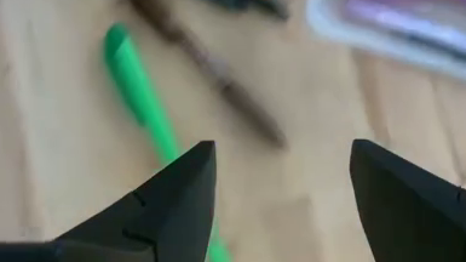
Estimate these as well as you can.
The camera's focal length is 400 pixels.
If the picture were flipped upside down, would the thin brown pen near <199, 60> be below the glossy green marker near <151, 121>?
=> Yes.
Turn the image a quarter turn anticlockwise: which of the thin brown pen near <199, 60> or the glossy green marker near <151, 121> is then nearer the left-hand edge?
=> The thin brown pen.
